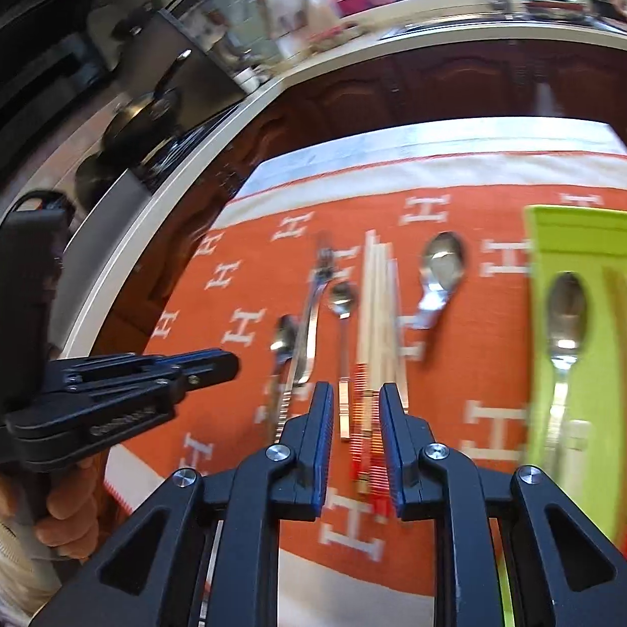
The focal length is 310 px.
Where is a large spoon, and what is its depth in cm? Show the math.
Pixel: (442, 257)
Edge pixels: (421, 278), (458, 284)
Size in pixels = sqrt((458 - 421)^2 + (284 - 278)^2) = 37 px
Actual size: about 3.2 cm
Distance = focal length * actual size / size in pixels = 310 * 3.2 / 37 = 26.8 cm
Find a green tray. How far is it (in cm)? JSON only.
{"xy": [582, 241], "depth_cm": 20.5}
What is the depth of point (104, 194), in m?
0.408
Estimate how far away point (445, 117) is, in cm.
74.5
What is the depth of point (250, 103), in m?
0.652
